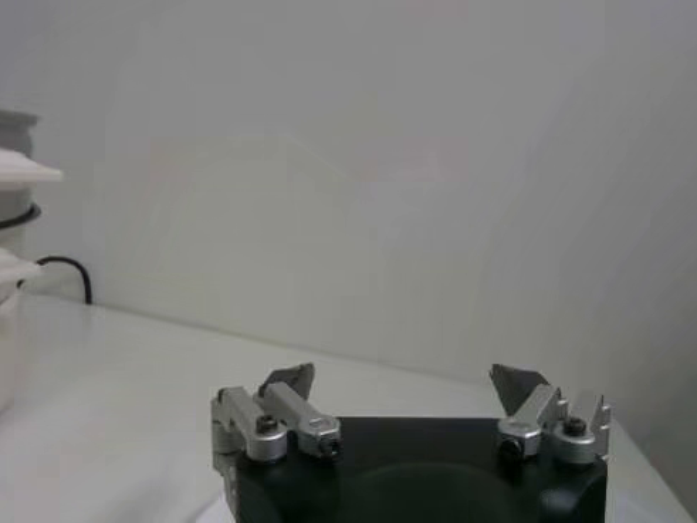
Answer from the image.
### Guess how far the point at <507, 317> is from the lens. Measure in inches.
20.1

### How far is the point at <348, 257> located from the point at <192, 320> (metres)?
0.217

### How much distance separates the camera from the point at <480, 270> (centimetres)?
50.6

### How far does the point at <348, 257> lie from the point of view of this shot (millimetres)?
535

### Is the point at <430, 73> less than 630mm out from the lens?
Yes.

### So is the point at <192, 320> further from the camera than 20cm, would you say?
Yes.

